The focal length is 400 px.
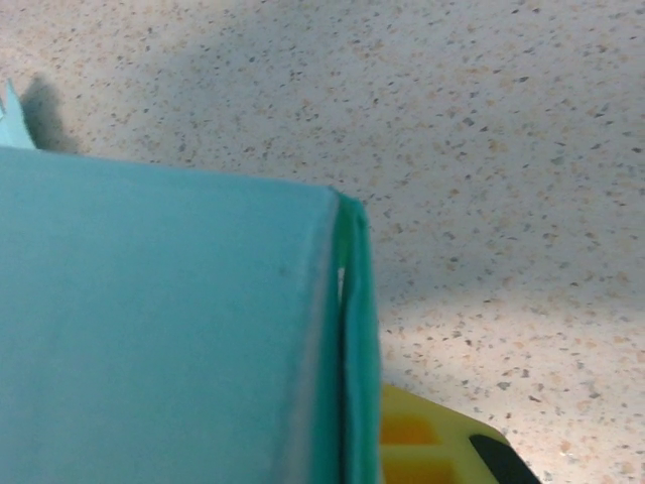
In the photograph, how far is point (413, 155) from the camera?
0.182 meters

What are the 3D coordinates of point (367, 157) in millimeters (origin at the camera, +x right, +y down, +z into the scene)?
(21, -42, 189)

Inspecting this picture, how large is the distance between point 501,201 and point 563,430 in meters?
0.093

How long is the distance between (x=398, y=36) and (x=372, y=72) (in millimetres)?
21

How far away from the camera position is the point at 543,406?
15.4cm

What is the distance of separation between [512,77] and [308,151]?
0.322 feet

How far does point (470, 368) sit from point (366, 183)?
0.308 ft

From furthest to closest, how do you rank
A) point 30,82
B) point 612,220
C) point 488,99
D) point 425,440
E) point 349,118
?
1. point 30,82
2. point 349,118
3. point 488,99
4. point 612,220
5. point 425,440

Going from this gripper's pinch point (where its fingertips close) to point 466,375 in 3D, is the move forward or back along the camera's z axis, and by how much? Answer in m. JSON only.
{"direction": "forward", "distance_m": 0.071}

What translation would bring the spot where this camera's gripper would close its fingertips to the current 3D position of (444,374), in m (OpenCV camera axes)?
(0.050, 0.020, 0.074)

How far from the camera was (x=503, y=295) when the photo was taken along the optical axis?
16.3 cm

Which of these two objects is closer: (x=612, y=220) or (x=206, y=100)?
(x=612, y=220)

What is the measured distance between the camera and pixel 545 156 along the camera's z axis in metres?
0.164

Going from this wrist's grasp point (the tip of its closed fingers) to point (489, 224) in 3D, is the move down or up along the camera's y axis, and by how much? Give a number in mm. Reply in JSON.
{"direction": "up", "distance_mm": 44}

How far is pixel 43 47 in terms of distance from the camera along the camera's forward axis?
275mm

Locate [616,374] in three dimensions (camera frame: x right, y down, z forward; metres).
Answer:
(0.111, 0.049, 0.148)

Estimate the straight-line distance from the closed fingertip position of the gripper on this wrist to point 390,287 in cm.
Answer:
9.2

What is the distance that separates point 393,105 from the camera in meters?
0.188

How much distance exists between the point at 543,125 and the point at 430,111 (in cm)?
4.8

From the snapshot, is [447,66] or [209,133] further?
[209,133]

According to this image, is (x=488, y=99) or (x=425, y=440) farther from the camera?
(x=488, y=99)

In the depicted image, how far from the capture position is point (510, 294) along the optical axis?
16.2 cm

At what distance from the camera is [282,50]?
211 millimetres

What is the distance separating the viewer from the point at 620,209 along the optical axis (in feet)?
0.502

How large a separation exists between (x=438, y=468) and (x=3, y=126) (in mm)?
330

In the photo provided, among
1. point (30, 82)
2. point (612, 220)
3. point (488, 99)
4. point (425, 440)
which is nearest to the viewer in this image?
point (425, 440)

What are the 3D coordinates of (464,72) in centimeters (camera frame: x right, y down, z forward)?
(6.4, -7.9, 17.8)
